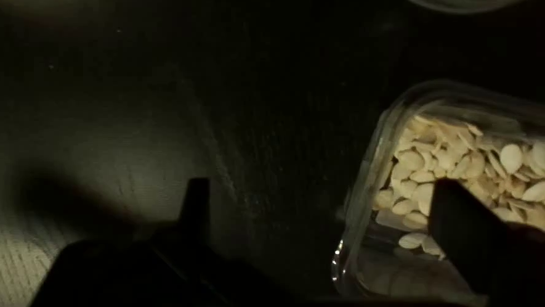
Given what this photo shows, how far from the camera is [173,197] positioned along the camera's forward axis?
0.306m

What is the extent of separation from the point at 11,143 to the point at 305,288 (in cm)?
22.9

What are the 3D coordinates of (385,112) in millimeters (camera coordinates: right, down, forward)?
(74, -27, 305)

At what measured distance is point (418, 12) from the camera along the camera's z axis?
290 mm

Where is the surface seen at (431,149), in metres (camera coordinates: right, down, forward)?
(0.105, -0.003, 0.312)

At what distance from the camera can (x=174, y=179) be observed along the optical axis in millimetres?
302

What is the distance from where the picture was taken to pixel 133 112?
28.7cm

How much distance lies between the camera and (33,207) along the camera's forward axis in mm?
298

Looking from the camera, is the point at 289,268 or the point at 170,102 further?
the point at 289,268

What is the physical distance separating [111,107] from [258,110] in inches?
3.76

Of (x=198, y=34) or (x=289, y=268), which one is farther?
(x=289, y=268)

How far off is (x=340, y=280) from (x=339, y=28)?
17.7cm

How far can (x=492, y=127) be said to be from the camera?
313 millimetres

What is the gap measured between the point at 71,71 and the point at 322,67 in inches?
6.28

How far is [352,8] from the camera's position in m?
0.285

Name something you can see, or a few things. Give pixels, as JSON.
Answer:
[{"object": "clear rectangular container", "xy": [406, 274]}]

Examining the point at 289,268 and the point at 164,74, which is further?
the point at 289,268

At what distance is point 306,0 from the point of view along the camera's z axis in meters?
0.281
